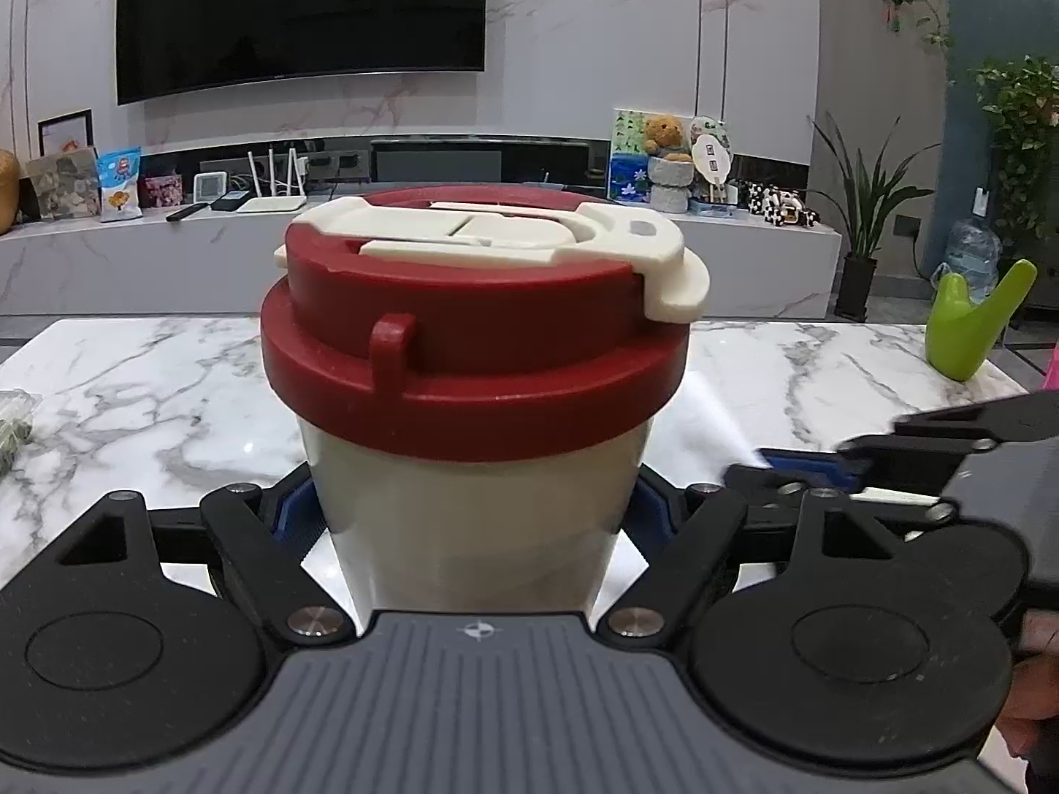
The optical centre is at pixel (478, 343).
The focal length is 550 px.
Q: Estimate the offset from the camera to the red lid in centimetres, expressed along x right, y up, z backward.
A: -0.8, -0.4, -7.7
